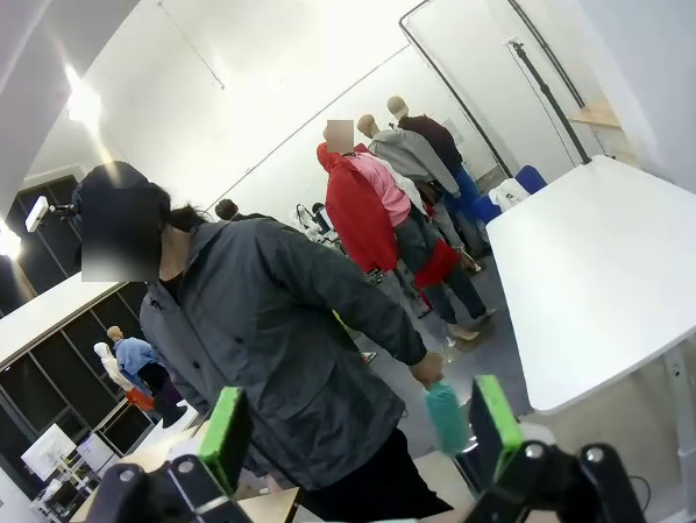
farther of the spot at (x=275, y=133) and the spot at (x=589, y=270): the spot at (x=275, y=133)
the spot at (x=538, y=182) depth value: 2.29 m
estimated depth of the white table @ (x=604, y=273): 0.84 m
